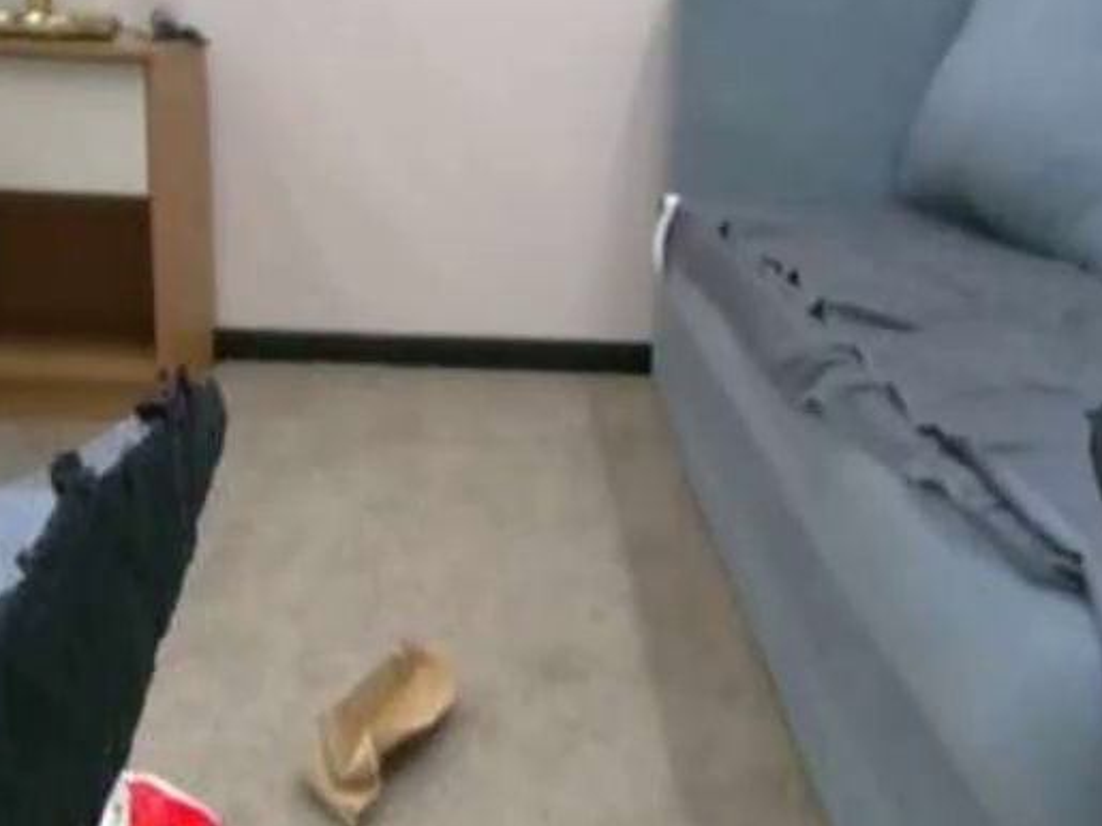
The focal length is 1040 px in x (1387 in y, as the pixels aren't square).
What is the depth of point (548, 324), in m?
1.984
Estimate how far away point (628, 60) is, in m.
1.903
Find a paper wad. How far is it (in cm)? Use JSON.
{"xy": [405, 696], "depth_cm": 96.5}
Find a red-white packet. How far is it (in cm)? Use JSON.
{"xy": [155, 824], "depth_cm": 83.4}
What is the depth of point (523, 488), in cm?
152.1
